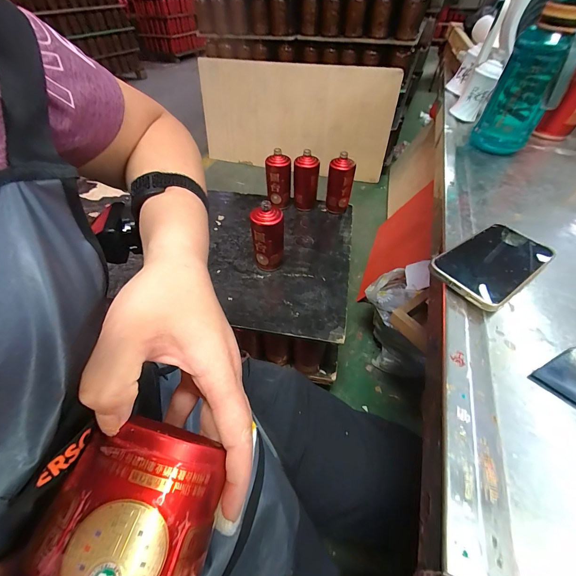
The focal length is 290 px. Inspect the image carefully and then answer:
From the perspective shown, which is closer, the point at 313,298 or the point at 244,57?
the point at 313,298

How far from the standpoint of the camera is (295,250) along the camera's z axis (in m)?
0.871

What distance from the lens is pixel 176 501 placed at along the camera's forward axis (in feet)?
0.440

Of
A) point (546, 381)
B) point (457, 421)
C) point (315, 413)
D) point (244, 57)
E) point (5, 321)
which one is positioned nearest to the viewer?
point (5, 321)

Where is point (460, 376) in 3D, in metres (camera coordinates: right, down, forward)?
(0.139, 0.071, 0.233)

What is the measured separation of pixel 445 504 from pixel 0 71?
14.58 inches

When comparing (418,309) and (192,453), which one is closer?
(192,453)

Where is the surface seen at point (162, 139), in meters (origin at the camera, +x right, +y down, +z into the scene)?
(-0.122, -0.145, 0.281)

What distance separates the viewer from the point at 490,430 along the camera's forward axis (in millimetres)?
211

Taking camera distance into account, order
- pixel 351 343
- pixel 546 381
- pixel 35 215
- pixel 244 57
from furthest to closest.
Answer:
pixel 244 57 → pixel 351 343 → pixel 546 381 → pixel 35 215

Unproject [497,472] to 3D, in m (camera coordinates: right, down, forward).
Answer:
(0.141, 0.124, 0.194)

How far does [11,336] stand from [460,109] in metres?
0.818

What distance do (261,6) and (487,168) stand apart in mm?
1462

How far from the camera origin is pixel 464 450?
0.649ft

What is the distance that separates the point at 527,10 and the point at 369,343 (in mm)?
914

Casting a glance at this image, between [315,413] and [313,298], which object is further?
[313,298]

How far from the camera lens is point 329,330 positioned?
2.228 feet

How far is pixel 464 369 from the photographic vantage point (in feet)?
0.778

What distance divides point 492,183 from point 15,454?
61.4 cm

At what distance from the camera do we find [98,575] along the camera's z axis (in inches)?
4.53

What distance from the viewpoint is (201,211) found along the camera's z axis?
24.2 centimetres

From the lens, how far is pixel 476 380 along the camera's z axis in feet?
0.763

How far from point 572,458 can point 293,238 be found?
0.769 metres
